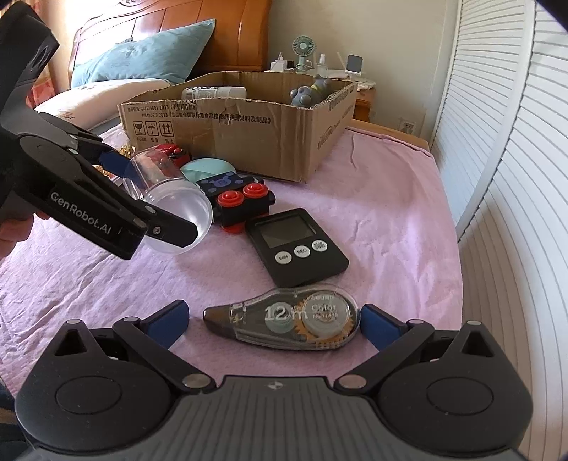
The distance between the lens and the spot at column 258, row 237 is 19 centimeters.
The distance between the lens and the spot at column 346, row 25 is 88 centimeters.
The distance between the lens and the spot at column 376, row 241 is 20 centimeters.
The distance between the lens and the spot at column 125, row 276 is 17 centimeters.
